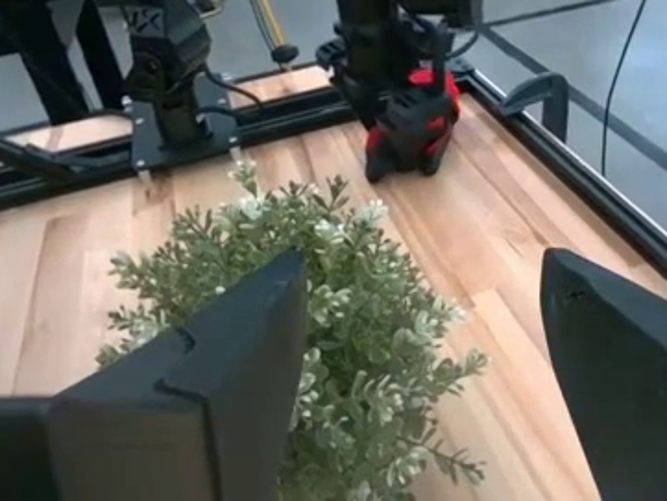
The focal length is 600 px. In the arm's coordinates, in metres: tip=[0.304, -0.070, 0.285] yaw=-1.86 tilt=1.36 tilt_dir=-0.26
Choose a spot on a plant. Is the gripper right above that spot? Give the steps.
Plant: at (374, 381)
Spot straight below the gripper: below the image
Error right in the image ≈ -0.023 m
Error up in the image ≈ 0.078 m
Image right, in the arm's axes = (cos(yaw), sin(yaw)) = (cos(-1.86), sin(-1.86)) = (-0.285, -0.958)
Image up, in the arm's axes = (-sin(yaw), cos(yaw)) = (0.958, -0.285)
Move = error right · image right + error up · image up = -0.023 · (-0.285, -0.958) + 0.078 · (0.958, -0.285) = (0.081, 0.000) m
Goal = tip + move = (0.304, -0.070) + (0.081, 0.000) = (0.385, -0.070) m
Length of the move = √(0.081² + 0.000²) = 0.081 m
Lined up (within 0.02 m)? 0.081 ≥ 0.02, so no
